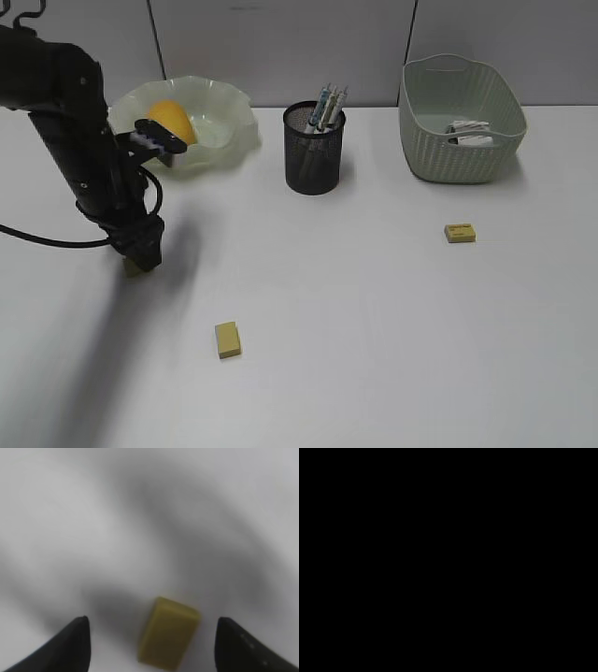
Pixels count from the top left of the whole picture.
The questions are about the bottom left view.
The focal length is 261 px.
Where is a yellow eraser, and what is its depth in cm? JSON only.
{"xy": [167, 632], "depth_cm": 12.6}
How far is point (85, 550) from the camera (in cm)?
12.6
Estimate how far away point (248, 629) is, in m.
0.138
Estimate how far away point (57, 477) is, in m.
0.118
